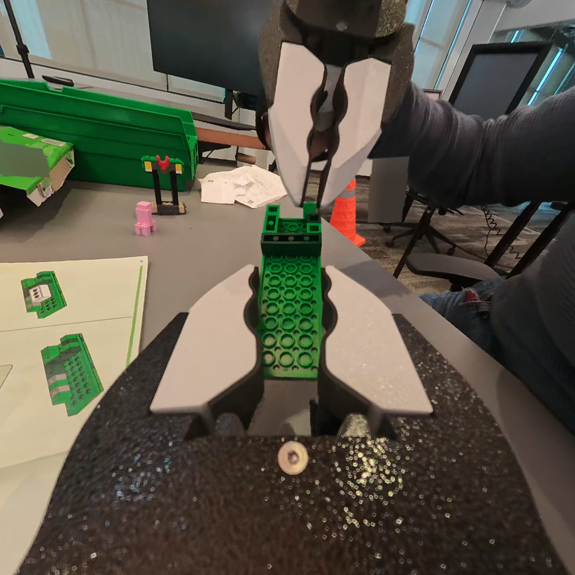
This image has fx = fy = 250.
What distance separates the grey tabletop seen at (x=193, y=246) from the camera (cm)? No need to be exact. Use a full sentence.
The estimated depth of the grey tabletop seen at (x=193, y=246) from the camera is 33 cm.
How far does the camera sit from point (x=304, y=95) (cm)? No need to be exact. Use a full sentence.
In this image, the depth of point (x=304, y=95) is roughly 14 cm.
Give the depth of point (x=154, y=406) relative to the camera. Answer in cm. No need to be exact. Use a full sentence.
The distance between the camera and point (x=154, y=406) comes out to 6 cm.
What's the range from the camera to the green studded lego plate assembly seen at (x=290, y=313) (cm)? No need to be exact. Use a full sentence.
The estimated depth of the green studded lego plate assembly seen at (x=290, y=313) from the camera is 12 cm.
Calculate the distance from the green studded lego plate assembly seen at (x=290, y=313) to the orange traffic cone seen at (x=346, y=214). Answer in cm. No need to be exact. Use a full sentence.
The 3D distance between the green studded lego plate assembly seen at (x=290, y=313) and the orange traffic cone seen at (x=346, y=214) comes to 184 cm.
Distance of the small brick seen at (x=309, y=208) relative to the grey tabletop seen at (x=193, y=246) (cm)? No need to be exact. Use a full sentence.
The Euclidean distance from the grey tabletop seen at (x=193, y=246) to the small brick seen at (x=309, y=208) measures 24 cm.
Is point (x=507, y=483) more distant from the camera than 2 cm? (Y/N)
Y
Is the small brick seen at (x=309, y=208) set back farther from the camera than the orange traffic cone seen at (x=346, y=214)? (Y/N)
N
